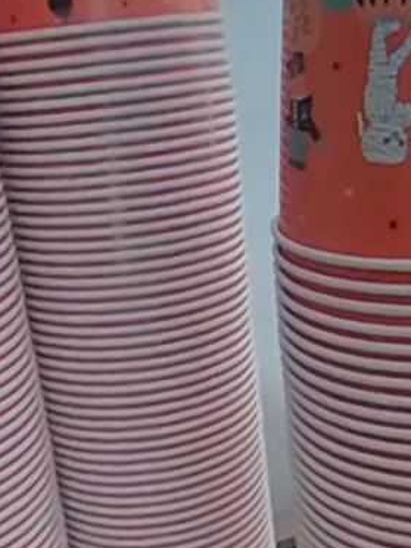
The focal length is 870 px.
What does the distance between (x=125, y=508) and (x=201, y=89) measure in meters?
0.28

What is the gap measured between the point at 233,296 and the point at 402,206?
234 millimetres

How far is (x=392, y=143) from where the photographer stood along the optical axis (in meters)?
0.36

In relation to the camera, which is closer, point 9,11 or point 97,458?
point 9,11

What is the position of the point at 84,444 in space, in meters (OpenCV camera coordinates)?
(-0.079, 0.111, 0.568)

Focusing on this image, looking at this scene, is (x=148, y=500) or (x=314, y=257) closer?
(x=314, y=257)

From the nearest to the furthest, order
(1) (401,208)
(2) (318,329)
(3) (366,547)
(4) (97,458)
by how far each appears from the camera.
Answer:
(1) (401,208), (2) (318,329), (3) (366,547), (4) (97,458)

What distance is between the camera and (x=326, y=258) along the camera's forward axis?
1.279ft

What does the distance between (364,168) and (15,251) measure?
245 millimetres

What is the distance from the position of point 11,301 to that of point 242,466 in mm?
204

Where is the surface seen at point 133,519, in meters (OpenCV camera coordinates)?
(-0.048, 0.164, 0.579)

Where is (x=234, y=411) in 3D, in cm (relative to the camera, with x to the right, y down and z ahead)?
(2.0, 9.4, 59.3)

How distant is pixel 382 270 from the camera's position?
370mm

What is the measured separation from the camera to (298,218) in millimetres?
406

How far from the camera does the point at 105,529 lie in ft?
1.90

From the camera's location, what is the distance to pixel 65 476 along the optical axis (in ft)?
1.86

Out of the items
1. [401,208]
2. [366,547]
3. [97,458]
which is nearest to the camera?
[401,208]

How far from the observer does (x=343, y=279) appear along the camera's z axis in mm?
385

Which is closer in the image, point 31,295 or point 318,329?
point 318,329

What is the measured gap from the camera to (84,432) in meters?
0.57

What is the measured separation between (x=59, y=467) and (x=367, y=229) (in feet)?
0.96

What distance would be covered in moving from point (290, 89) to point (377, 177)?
6.4 centimetres

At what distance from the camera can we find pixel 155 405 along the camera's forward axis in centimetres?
57.6
